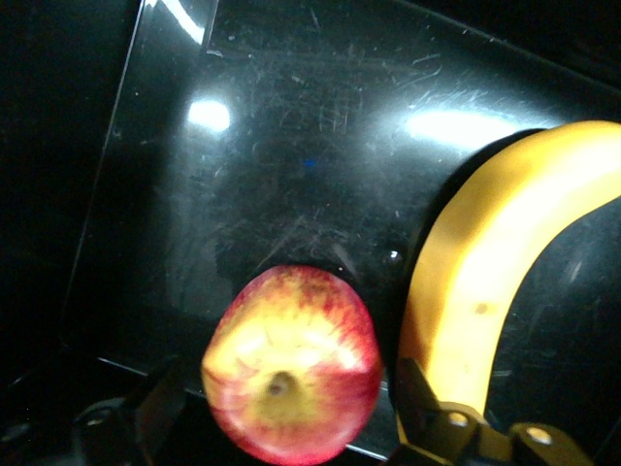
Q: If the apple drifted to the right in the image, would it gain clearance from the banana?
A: No.
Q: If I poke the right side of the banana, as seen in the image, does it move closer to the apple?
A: Yes.
